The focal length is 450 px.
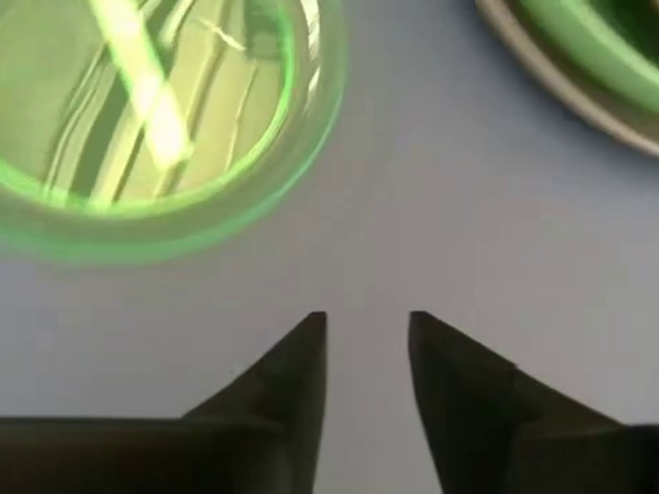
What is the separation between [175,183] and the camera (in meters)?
0.15

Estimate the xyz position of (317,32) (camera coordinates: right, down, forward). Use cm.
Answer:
(-0.5, -8.3, 17.2)

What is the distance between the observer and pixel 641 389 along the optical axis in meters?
0.19

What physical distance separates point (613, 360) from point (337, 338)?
4.84 inches

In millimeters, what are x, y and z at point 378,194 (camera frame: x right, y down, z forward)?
(19, -20, 170)

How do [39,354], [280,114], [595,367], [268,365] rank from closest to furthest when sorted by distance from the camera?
[268,365] < [39,354] < [280,114] < [595,367]

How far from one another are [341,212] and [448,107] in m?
0.07

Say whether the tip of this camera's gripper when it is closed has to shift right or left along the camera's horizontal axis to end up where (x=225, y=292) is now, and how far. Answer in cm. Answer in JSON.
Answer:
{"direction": "left", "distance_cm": 4.4}

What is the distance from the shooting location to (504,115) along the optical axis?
0.19 m

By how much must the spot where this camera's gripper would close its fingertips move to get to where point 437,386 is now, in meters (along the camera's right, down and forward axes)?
(0.011, 0.006, -0.025)

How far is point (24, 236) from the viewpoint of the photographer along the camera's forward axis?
0.446 ft

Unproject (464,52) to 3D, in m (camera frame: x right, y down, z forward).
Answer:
(0.057, -0.082, 0.189)

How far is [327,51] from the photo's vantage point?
0.566 ft

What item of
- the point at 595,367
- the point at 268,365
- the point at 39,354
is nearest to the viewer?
the point at 268,365

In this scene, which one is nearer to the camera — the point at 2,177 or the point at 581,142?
the point at 2,177

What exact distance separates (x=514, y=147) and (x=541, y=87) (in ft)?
0.11

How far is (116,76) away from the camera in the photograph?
5.92 inches

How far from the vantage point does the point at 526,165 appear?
0.19m

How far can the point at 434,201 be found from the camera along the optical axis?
0.578ft

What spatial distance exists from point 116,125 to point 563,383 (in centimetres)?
19.6

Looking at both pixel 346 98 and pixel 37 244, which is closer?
pixel 37 244

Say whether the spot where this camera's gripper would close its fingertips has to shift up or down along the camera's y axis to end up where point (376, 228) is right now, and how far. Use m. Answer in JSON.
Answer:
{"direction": "up", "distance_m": 0.027}

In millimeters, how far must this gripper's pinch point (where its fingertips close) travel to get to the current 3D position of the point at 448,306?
72

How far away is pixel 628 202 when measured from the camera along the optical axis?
202 millimetres

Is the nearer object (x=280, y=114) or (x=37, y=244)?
(x=37, y=244)

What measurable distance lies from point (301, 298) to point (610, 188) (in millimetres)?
150

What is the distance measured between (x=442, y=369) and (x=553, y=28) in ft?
0.50
